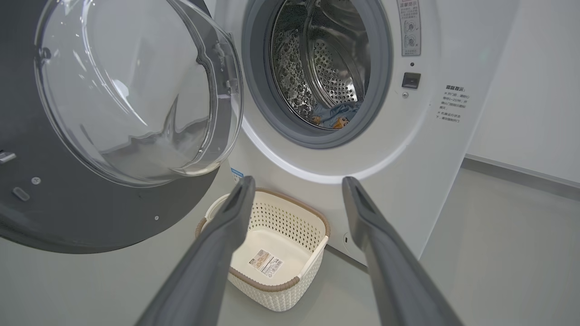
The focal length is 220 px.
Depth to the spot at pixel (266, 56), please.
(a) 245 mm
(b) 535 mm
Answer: b
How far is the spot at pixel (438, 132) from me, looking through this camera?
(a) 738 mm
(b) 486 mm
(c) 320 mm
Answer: c
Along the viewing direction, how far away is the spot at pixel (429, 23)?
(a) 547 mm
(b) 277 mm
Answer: b
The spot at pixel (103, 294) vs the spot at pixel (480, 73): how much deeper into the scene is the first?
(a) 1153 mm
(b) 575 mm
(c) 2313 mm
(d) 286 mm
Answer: d
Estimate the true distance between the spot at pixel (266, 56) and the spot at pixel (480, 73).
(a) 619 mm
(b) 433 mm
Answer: b
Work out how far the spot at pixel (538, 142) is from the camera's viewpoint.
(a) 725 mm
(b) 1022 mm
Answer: a
